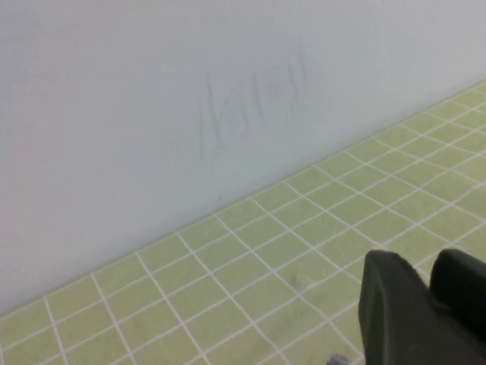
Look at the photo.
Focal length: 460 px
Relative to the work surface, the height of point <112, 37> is 8.3 inches.
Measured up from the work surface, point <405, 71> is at 2.4 inches.
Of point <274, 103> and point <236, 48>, point <274, 103> is lower.
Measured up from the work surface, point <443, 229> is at 0.0 inches.
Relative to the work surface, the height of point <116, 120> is 5.5 inches.
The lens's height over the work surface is 11.9 inches.
